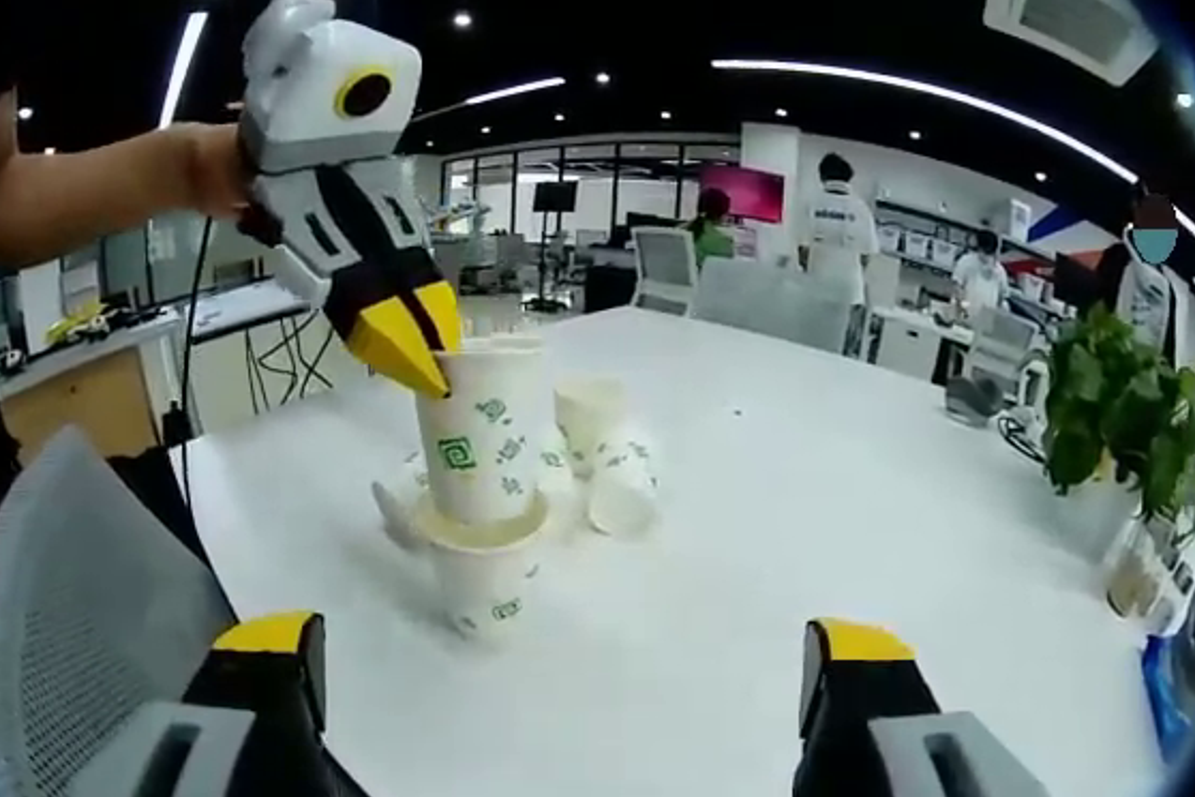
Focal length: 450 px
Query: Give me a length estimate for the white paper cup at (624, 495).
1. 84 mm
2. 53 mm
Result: 1. 84 mm
